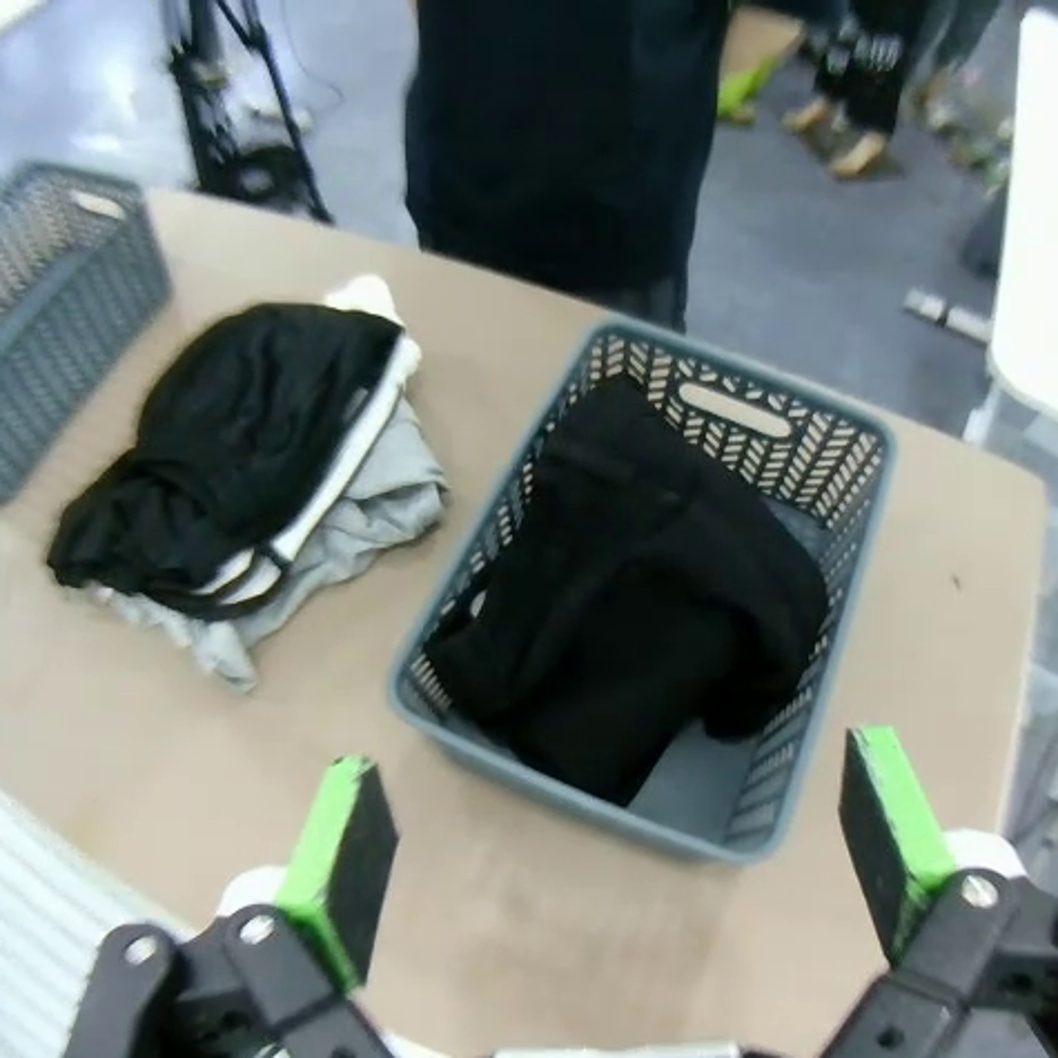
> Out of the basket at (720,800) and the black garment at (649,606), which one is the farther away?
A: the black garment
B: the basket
B
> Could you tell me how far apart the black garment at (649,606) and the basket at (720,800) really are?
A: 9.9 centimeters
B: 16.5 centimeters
B
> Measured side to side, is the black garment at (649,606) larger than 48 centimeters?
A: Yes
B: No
B
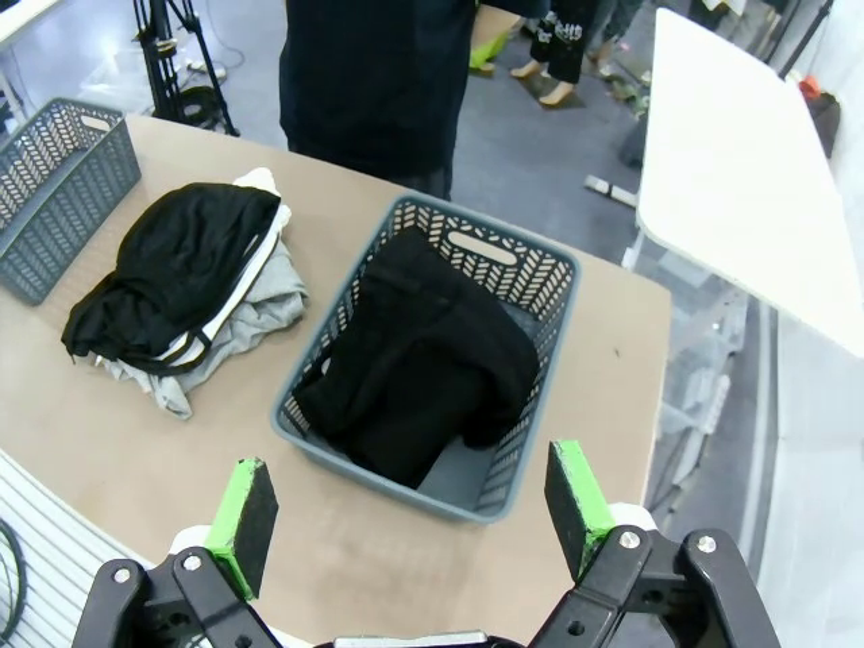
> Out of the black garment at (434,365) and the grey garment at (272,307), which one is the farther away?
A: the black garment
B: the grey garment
B
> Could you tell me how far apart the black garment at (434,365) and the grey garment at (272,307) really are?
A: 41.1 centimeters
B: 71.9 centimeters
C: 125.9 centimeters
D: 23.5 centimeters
D
